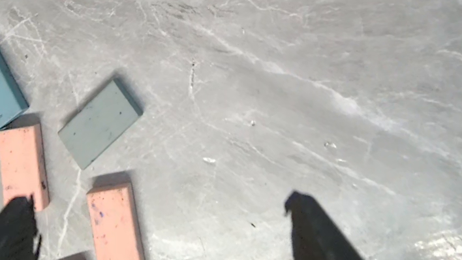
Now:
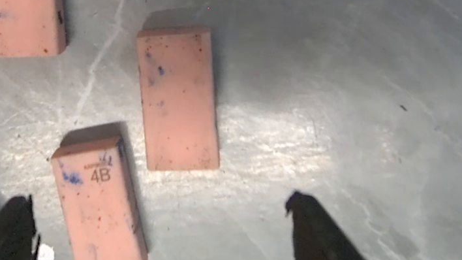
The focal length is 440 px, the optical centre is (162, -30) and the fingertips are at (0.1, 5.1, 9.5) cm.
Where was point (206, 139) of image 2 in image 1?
[132, 258]
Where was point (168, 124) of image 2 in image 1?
[109, 250]
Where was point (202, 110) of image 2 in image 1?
[128, 238]
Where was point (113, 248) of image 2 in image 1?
out of view
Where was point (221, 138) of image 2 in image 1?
[146, 257]
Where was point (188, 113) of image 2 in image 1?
[120, 241]
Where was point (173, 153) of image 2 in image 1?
out of view
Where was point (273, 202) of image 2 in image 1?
out of view
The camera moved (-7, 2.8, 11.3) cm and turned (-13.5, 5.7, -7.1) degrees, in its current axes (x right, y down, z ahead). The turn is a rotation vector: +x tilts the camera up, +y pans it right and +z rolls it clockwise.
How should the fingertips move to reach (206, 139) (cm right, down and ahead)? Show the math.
Same point in image 1: (132, 258)
Lens distortion: small
With the camera's turn undone = (132, 258) rotated by (13.5, -5.7, 7.1) degrees = (67, 123)
Parallax in x = 67 − 206 = -139 px
Pixels from centre = 67 − 162 = -95 px
Depth = (focal length × move right − pixels from centre × move ahead) / parallax = (440 × (-7) − (-95) × 11.3) / (-139) = (-3080 − (-1073.5)) / (-139) = -2006.5 / (-139) = 14.4 cm
Right of the camera ≈ 1.4 cm
Down from the camera ≈ 5.2 cm
From the fingertips = (right, down, depth) − fingertips = (1.4, 5.2, 14.4) − (0.1, 5.1, 9.5) = (1.3, 0.1, 4.9) cm
Would the fingertips close on that exact spot? no
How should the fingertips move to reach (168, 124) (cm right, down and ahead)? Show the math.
Same point in image 1: (109, 250)
Lens distortion: small
With the camera's turn undone = (109, 250) rotated by (13.5, -5.7, 7.1) degrees = (47, 115)
Parallax in x = 47 − 168 = -121 px
Pixels from centre = 47 − 162 = -115 px
Depth = (focal length × move right − pixels from centre × move ahead) / parallax = (440 × (-7) − (-115) × 11.3) / (-121) = (-3080 − (-1299.5)) / (-121) = -1780.5 / (-121) = 14.7 cm
Right of the camera ≈ 0.2 cm
Down from the camera ≈ 4.8 cm
From the fingertips = (right, down, depth) − fingertips = (0.2, 4.8, 14.7) − (0.1, 5.1, 9.5) = (0.1, -0.3, 5.2) cm
Would the fingertips close on that exact spot? no
